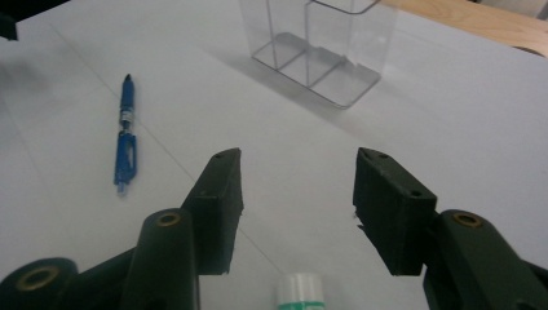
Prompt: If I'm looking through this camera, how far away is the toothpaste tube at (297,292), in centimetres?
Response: Close to 14.2 cm.

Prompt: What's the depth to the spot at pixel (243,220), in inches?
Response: Depth: 7.7 in.

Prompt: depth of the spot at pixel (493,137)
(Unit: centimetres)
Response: That's 21.1 cm.

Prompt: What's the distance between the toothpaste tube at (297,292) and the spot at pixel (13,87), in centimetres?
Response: Roughly 38.5 cm.

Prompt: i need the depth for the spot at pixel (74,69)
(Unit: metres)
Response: About 0.328 m.

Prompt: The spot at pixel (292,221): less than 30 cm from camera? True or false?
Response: True.

